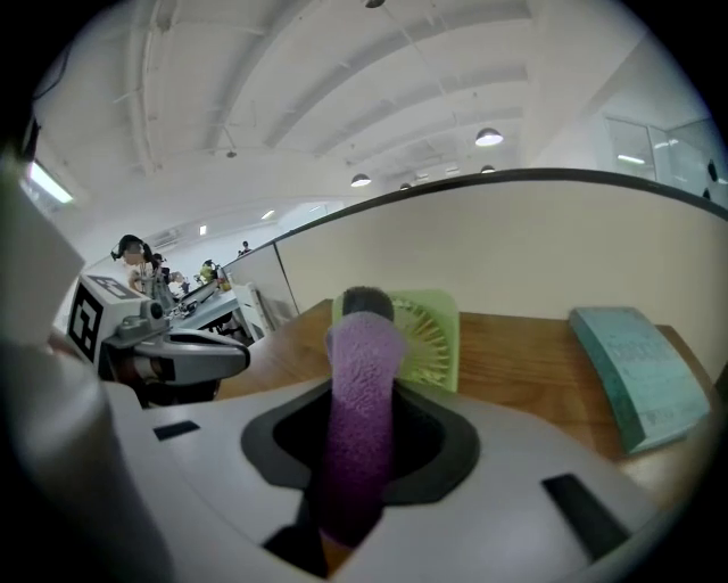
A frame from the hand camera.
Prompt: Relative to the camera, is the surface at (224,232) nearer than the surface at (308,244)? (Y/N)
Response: N

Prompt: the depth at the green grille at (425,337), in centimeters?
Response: 14.4

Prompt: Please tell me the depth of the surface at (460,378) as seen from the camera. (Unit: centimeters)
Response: 20.8

